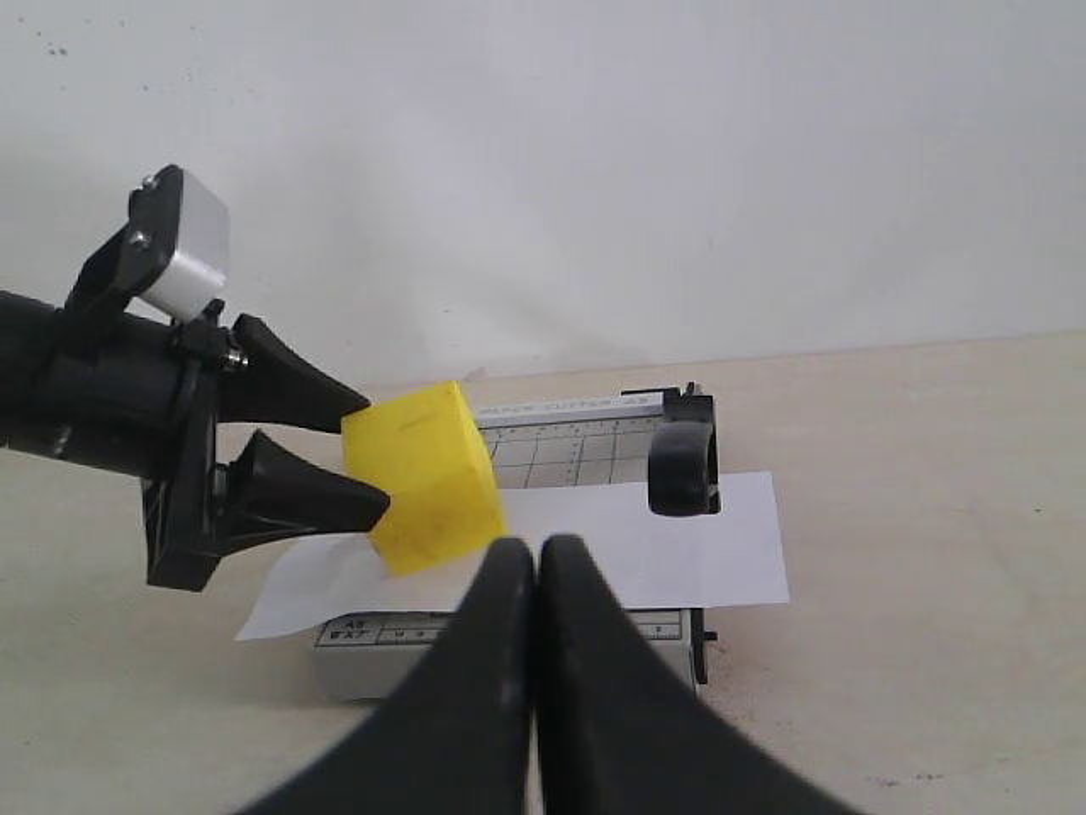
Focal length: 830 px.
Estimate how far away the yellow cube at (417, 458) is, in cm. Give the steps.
Actual size ≈ 8.2 cm
Edges: (398, 399), (449, 559)
Size in pixels = sqrt((449 - 398)^2 + (559 - 399)^2) = 168 px
Depth = focal length * actual size / size in pixels = 830 * 8.2 / 168 = 40.5 cm
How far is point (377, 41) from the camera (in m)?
0.619
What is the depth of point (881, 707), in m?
0.356
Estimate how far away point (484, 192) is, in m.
0.655
